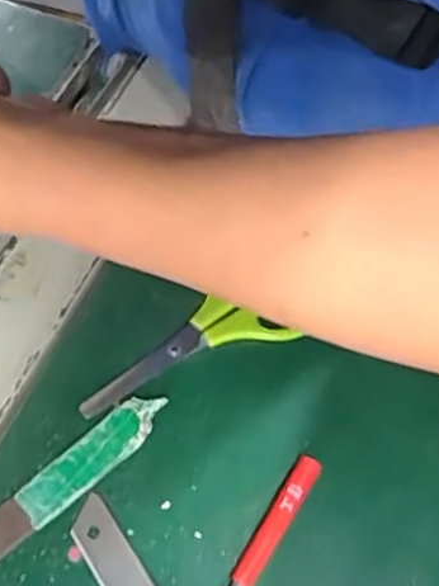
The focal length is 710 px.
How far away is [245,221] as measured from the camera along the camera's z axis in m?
0.164

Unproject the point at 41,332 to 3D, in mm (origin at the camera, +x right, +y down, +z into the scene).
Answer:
(-87, 19, 339)

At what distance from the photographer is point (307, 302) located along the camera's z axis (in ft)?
0.539

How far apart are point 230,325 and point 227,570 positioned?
109 mm

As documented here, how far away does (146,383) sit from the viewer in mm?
338

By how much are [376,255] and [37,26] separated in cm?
39.6

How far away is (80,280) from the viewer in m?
0.354

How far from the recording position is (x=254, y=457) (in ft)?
1.081

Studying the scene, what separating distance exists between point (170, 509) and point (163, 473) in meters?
0.015

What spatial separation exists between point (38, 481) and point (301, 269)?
0.658 ft

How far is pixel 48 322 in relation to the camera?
1.122 ft

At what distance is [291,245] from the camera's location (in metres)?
0.160

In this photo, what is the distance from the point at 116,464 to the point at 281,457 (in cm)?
7.4

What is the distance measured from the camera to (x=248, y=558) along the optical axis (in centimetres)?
30.4

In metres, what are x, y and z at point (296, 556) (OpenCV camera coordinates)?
(0.030, 0.108, 0.310)

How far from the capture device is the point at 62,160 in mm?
175

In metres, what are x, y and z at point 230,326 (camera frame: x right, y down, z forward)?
(0.004, 0.015, 0.352)
